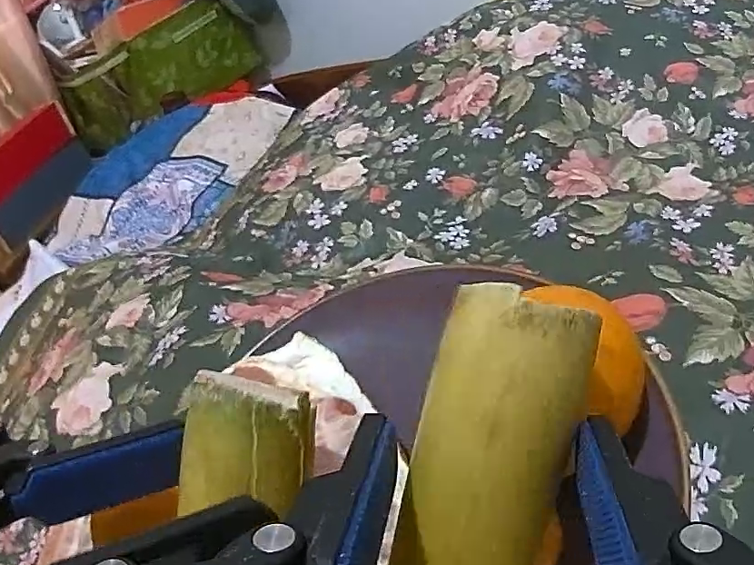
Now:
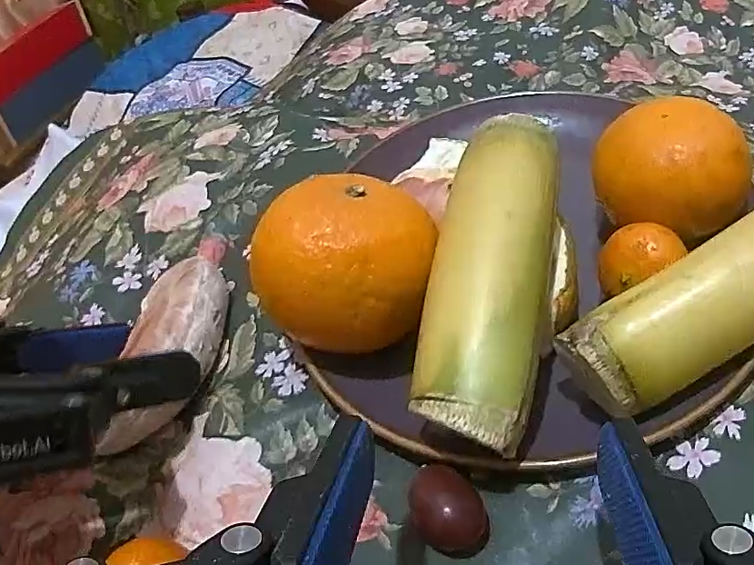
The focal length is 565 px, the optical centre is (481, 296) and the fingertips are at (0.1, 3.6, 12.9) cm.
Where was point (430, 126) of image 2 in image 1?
[310, 320]
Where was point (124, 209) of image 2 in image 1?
[41, 402]
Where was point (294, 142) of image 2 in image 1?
[189, 328]
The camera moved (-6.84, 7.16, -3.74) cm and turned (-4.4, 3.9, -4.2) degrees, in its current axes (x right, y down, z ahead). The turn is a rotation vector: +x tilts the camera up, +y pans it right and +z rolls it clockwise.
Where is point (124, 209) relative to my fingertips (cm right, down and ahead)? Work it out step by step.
In image 1: (41, 402)
Lens distortion: too large to triangulate
Depth ≈ 26.7 cm
Right of the camera ≈ -20.0 cm
Down from the camera ≈ -4.9 cm
Offset = (right, down, depth) - fingertips = (-20.0, -4.9, 26.7) - (0.1, 3.6, 12.9) = (-20.1, -8.5, 13.8) cm
If I closed now, would that point be between the fingertips? no
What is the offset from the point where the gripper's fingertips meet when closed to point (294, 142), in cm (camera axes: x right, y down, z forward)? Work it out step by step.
In image 1: (189, 328)
Lens distortion: too large to triangulate
Depth ≈ 30.5 cm
Right of the camera ≈ -10.8 cm
Down from the camera ≈ -8.9 cm
Offset = (right, down, depth) - fingertips = (-10.8, -8.9, 30.5) - (0.1, 3.6, 12.9) = (-10.9, -12.5, 17.6) cm
If I closed now, would that point be between the fingertips? no
